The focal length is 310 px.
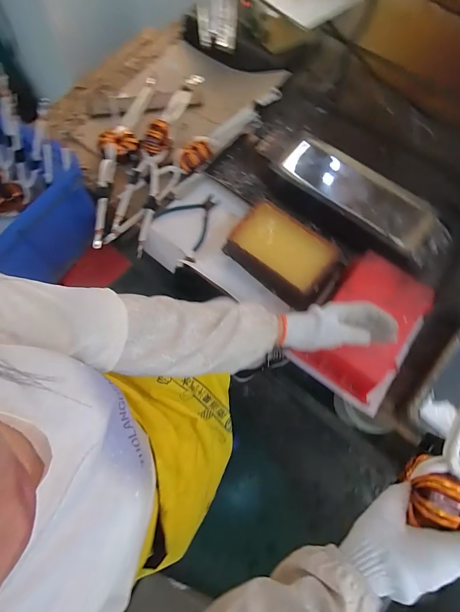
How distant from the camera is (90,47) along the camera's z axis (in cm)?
128.3

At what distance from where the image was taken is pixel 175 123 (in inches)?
34.45

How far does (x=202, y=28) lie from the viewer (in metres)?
0.871

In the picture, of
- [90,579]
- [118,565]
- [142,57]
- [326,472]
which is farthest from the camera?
[326,472]

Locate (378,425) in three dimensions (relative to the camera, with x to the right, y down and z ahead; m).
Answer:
(0.545, 0.439, 1.158)

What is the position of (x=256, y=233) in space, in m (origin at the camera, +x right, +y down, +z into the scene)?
(0.056, -0.153, 0.664)

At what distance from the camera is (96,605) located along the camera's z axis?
0.209 meters

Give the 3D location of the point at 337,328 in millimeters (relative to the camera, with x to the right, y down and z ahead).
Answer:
(155, 33, 453)

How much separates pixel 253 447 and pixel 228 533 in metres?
0.306

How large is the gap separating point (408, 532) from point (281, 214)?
0.547 meters

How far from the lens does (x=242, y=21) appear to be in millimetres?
884

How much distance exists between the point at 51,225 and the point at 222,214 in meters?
0.383

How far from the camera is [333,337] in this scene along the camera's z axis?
1.497ft

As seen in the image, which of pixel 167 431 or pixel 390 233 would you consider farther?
pixel 390 233

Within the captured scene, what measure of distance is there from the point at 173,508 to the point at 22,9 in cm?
177.7

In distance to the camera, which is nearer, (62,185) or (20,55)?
(62,185)

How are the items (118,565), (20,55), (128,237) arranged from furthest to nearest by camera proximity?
1. (20,55)
2. (128,237)
3. (118,565)

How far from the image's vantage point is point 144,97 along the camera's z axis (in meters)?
0.860

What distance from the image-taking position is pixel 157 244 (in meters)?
0.709

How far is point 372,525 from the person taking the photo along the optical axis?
322mm

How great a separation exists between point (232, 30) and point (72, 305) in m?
0.992

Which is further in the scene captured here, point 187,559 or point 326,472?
point 326,472

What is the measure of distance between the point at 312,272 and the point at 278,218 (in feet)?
0.435
